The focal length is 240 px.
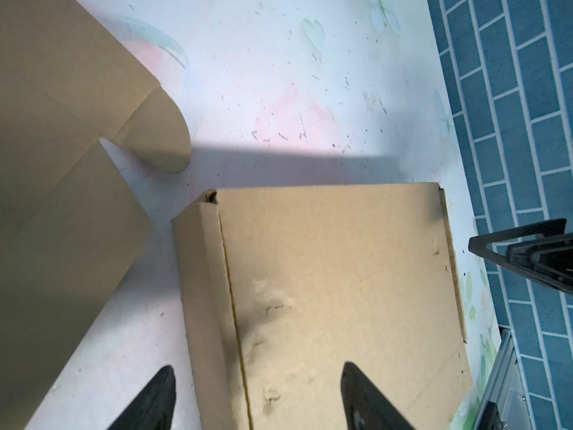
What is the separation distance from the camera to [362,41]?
0.342 meters

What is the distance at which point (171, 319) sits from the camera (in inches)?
5.24

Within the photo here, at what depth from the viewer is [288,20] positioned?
25.0cm

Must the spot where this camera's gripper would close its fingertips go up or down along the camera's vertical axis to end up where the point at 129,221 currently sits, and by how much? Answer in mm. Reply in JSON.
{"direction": "up", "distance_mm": 54}

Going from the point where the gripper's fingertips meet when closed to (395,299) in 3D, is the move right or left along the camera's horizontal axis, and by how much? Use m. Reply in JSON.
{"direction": "right", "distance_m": 0.097}

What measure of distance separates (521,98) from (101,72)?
2.249 feet

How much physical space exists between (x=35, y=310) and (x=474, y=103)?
0.743 meters

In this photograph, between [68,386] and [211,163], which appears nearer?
[68,386]

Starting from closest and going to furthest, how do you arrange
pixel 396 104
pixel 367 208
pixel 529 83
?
pixel 367 208 → pixel 396 104 → pixel 529 83

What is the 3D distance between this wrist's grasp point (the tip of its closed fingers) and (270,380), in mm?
30

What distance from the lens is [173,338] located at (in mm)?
132

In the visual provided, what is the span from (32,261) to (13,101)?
7.1cm

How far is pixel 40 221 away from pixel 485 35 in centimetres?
74.4

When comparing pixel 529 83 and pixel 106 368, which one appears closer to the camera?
pixel 106 368

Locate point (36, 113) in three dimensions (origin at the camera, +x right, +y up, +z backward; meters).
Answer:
(-0.122, 0.047, -0.107)

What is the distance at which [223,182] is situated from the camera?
0.564 ft

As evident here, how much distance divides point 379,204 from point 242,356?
14.9cm

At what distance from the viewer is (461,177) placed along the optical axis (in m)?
0.539

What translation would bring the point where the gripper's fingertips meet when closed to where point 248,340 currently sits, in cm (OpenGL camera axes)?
(-0.6, 0.3, -1.9)

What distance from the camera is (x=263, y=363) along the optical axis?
0.365 ft

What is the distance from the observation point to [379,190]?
0.671ft

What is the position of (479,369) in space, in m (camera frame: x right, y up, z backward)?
(0.343, -0.262, -0.462)

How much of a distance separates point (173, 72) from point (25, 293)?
0.477ft

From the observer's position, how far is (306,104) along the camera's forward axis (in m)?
0.249

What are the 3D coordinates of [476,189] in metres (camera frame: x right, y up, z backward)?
(0.417, 0.050, -0.604)

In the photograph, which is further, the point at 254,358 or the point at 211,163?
the point at 211,163

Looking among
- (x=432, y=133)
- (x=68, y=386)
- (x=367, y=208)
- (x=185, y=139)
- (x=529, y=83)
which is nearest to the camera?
(x=68, y=386)
